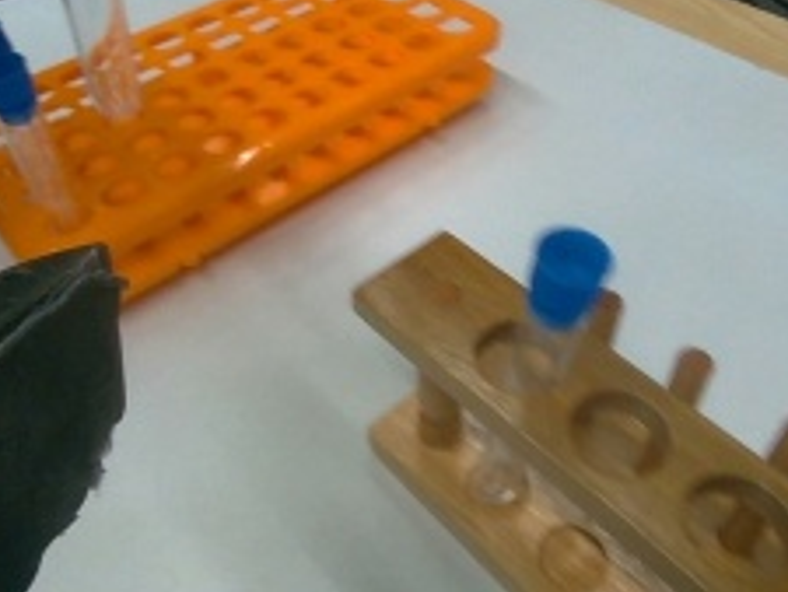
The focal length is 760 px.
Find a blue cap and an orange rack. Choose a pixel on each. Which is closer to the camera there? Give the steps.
Blue cap: pixel (576, 257), depth ≈ 15.7 cm
Orange rack: pixel (323, 64), depth ≈ 36.4 cm
Comparison: 15.7 < 36.4
Closer to the camera: blue cap
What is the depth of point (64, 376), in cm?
7.4
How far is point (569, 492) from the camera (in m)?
0.17
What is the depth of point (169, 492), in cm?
25.6
